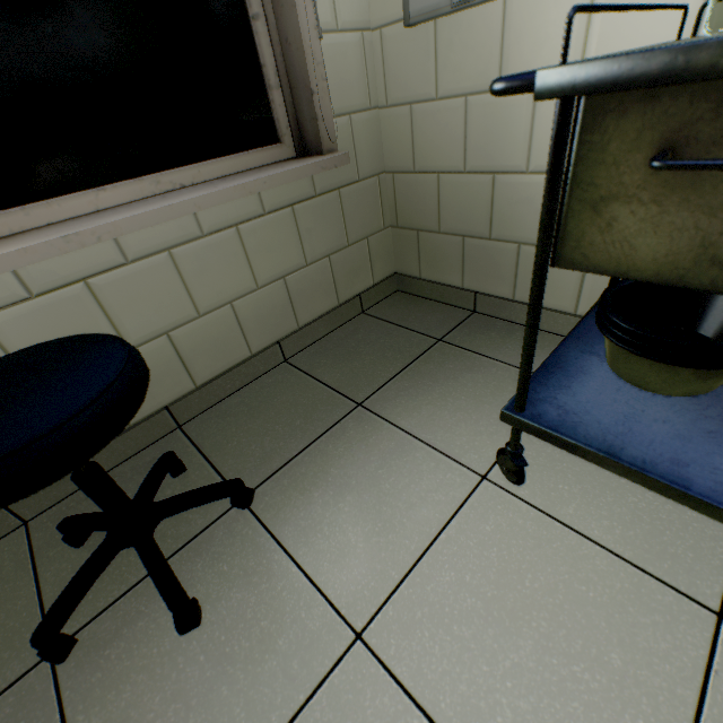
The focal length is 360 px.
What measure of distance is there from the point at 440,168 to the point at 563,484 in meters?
1.26

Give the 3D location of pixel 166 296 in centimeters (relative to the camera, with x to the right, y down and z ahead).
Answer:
(-65, -22, 121)

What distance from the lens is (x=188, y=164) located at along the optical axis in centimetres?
123

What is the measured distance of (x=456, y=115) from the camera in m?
1.34

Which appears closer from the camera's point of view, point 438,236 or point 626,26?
point 626,26

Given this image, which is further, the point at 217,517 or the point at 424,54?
the point at 424,54

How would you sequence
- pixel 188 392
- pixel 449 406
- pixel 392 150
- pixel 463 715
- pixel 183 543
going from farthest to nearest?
pixel 392 150 > pixel 188 392 > pixel 449 406 > pixel 183 543 > pixel 463 715

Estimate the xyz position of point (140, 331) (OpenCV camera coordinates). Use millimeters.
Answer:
(-727, -99, 1189)

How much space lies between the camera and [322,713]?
2.21ft

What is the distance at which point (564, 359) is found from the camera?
37.5 inches

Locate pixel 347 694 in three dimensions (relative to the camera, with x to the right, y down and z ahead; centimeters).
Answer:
(-3, 63, 69)

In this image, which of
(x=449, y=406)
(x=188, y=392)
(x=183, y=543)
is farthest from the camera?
(x=188, y=392)

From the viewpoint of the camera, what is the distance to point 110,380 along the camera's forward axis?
646 millimetres

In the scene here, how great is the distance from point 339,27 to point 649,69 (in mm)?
1332

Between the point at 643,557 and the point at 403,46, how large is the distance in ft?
5.79

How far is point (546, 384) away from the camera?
89 centimetres

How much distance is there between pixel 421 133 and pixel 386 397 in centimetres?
108

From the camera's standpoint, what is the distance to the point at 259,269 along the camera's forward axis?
1.41 meters

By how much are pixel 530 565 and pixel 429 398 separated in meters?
0.60

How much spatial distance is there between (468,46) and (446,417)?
1241 mm

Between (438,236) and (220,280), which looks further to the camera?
(438,236)

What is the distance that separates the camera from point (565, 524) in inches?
34.6

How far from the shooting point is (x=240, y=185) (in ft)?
3.79
